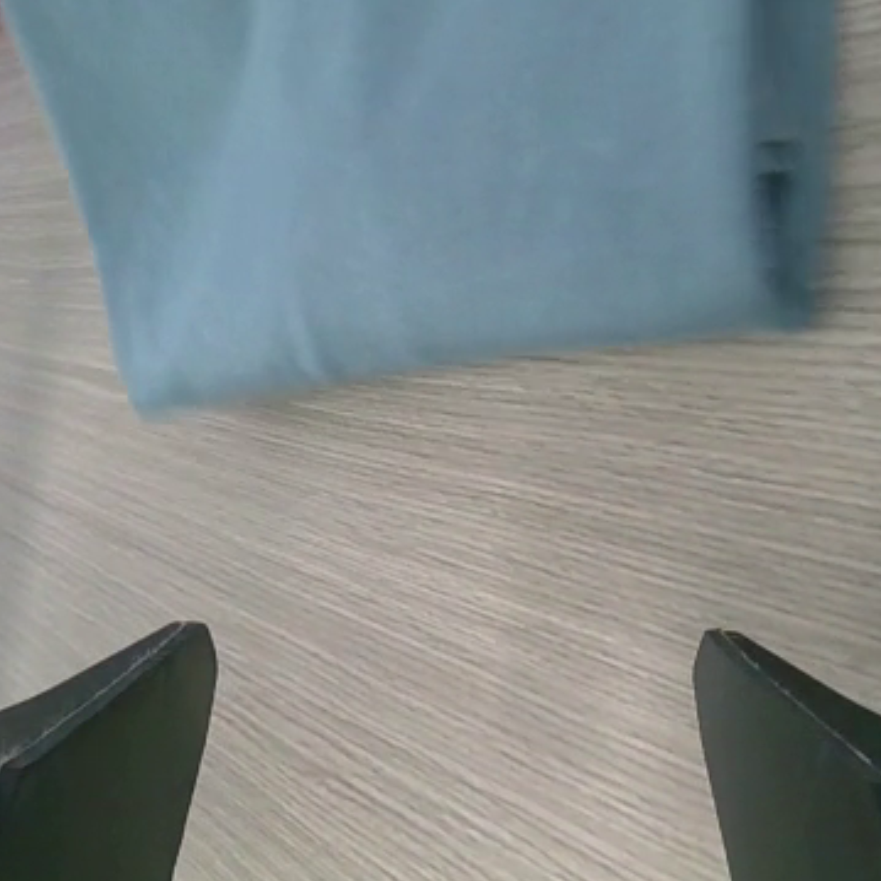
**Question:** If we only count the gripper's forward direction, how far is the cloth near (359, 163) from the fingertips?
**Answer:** About 18.3 cm.

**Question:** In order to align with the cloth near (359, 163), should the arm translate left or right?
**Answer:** Left.

